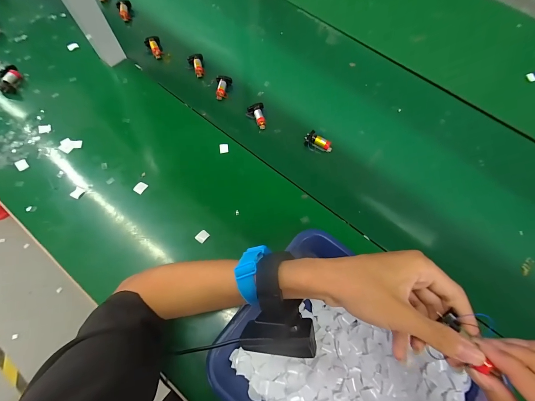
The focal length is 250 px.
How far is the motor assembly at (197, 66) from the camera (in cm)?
54.8
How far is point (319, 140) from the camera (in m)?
0.476
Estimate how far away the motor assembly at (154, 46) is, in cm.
56.3
